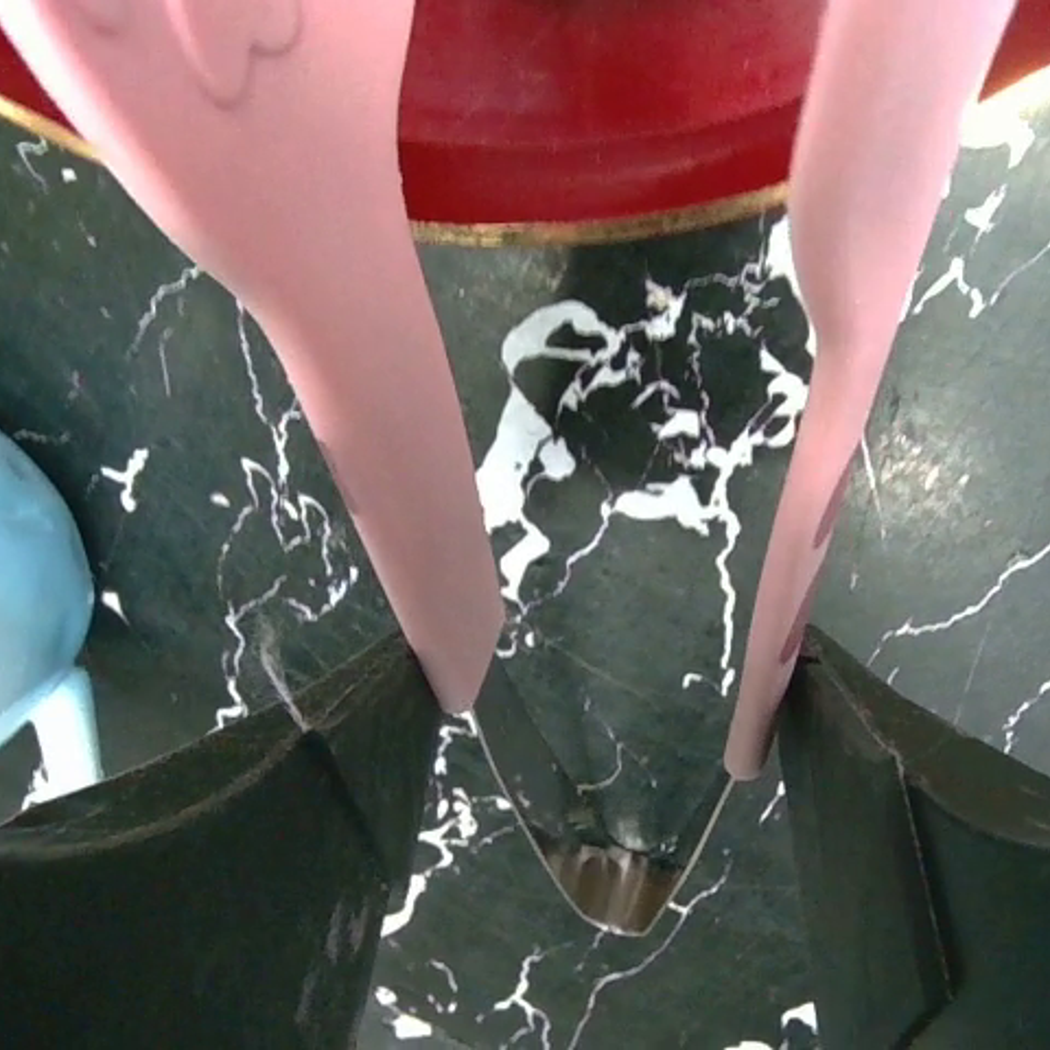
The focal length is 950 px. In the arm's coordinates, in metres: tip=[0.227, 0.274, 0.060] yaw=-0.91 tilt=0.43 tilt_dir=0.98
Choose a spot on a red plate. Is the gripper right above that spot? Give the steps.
Red plate: at (596, 110)
Spot straight below the gripper: (643, 520)
Error right in the picture ~ -0.006 m
Error up in the picture ~ 0.076 m
Picture right, in the arm's axes = (cos(yaw), sin(yaw)) = (cos(-0.91), sin(-0.91)) = (0.614, -0.790)
Picture up, in the arm's axes = (-sin(yaw), cos(yaw)) = (0.790, 0.614)
Move = error right * picture right + error up * picture up = -0.006 * (0.614, -0.790) + 0.076 * (0.790, 0.614) = (0.056, 0.051) m
Goal = tip + move = (0.227, 0.274) + (0.056, 0.051) = (0.283, 0.325) m
Distance to move = sqrt(0.056**2 + 0.051**2) = 0.076 m
Lined up (within 0.02 m)? 0.076 >= 0.02, so no
